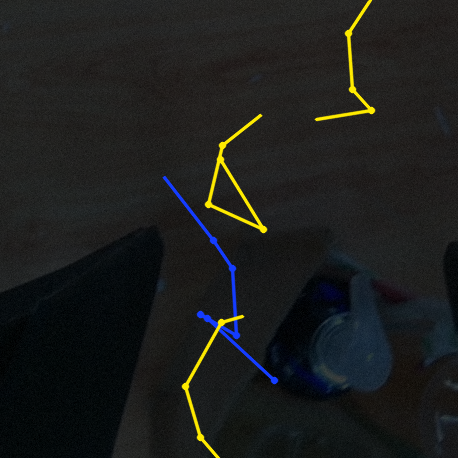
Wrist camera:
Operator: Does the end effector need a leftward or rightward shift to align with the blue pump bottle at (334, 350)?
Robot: right
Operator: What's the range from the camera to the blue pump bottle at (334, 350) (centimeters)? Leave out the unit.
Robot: 18.8
